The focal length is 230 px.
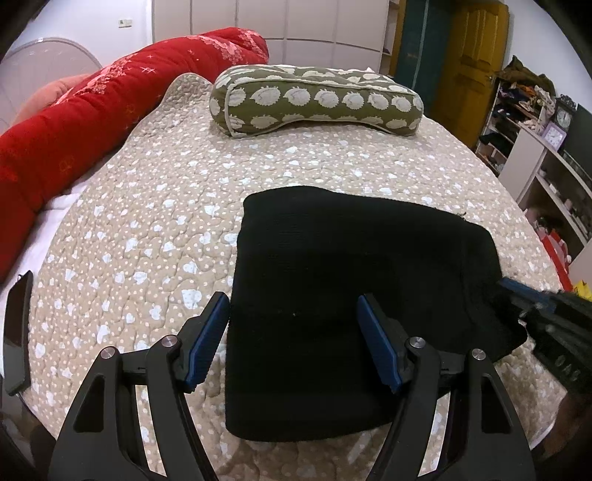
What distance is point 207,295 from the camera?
161 mm

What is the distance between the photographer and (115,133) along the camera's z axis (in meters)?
0.307

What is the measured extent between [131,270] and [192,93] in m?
0.491

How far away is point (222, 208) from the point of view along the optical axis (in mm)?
222

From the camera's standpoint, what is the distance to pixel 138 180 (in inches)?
10.33

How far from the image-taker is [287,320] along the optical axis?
0.112 metres

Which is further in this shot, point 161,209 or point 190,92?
point 190,92

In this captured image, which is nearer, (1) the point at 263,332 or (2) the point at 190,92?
(1) the point at 263,332

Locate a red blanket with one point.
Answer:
(92, 110)

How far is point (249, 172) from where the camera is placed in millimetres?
272

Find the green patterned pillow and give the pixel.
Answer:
[315, 99]

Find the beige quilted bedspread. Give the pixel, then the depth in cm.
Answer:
[147, 229], 20.0 cm

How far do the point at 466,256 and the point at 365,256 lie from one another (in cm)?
8.8

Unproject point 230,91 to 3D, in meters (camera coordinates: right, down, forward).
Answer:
(-0.096, -0.230, 0.286)

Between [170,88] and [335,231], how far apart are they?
52.8 cm

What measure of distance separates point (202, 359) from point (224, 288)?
0.094 m

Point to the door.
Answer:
(470, 62)

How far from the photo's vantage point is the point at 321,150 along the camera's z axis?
1.035ft

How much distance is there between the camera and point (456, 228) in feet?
0.476

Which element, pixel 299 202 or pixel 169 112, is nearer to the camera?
pixel 299 202

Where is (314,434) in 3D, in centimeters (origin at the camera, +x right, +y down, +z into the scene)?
(1.0, 9.3, 8.1)
